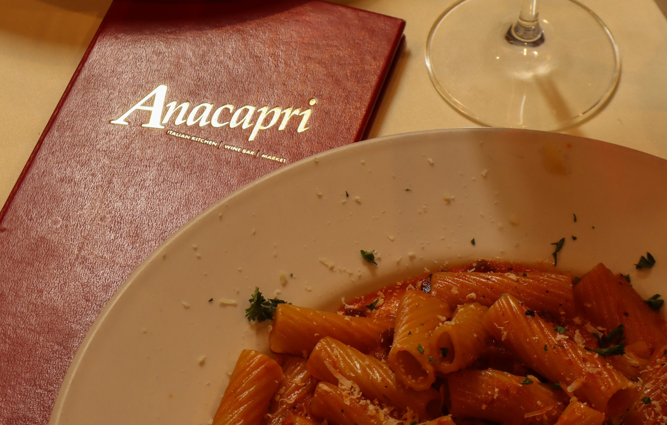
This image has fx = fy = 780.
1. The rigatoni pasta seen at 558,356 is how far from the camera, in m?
0.220 metres
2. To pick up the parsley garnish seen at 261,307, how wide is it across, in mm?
11 millimetres
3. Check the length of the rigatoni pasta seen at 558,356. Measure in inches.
1.9 inches
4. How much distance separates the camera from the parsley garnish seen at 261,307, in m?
0.237 metres
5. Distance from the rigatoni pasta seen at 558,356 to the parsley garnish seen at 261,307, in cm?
8.7 centimetres
